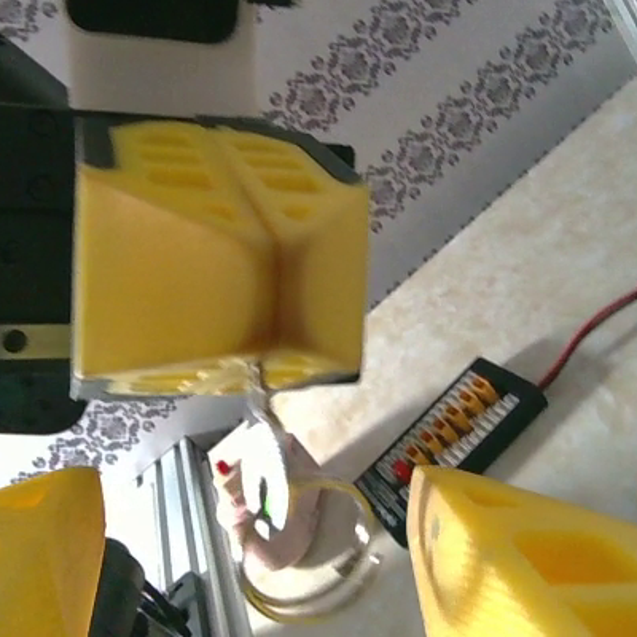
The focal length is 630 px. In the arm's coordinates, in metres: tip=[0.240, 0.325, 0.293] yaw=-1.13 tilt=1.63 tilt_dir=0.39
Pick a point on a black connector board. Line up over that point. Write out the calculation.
Black connector board: at (478, 418)
Spot straight below the gripper: (257, 498)
Offset right in the picture ≈ 0.000 m
Offset up in the picture ≈ 0.296 m
Picture right, in the arm's axes = (cos(yaw), sin(yaw)) = (cos(-1.13), sin(-1.13)) = (0.427, -0.904)
Picture up, in the arm's axes = (-sin(yaw), cos(yaw)) = (0.904, 0.427)
Move = offset right × picture right + offset up × picture up = 0.000 × (0.427, -0.904) + 0.296 × (0.904, 0.427) = (0.268, 0.126) m
Goal = tip + move = (0.240, 0.325) + (0.268, 0.126) = (0.508, 0.451) m
Length of the move = √(0.268² + 0.126²) = 0.296 m
Lined up to begin with (within 0.02 m)? 0.296 ≥ 0.02, so no
